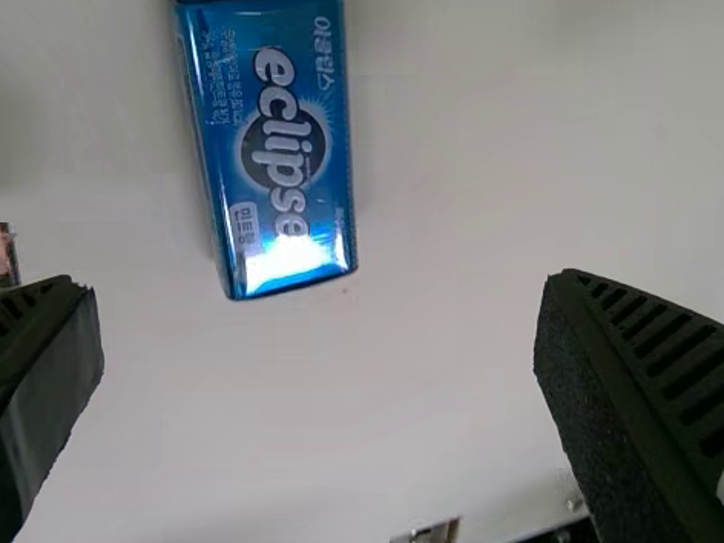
Q: What is the depth value of the surface at (408, 447) (millimeters)?
A: about 249 mm
Q: Distance of the surface at (408, 447) relative to the surface at (594, 95) (millimeters)?
A: about 152 mm
Q: How long would a straight line from the surface at (141, 151) to the surface at (143, 371) be (millimeters)?
A: about 70 mm
Q: Does the gap between the lens and the surface at (141, 151) exceed 200 mm? (Y/N)
A: N
Q: Is it the case that the surface at (78, 273) is closer to the camera than the surface at (709, 20)? (Y/N)
A: Y
Q: How much distance separates the camera from the surface at (39, 534) (millimeters)?
A: about 197 mm
Q: I want to know how far the surface at (143, 371) is from the camera. Answer in millimeters.
A: about 180 mm
Q: How far into the scene is the surface at (594, 95), counting from the camera (millimeters)?
A: about 192 mm
